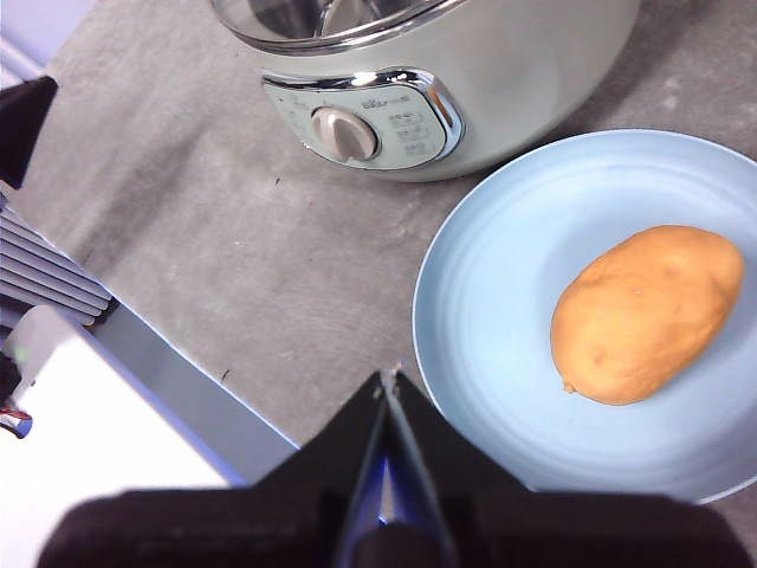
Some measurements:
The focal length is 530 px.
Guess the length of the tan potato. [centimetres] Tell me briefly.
Around 9.4 cm, longest side.

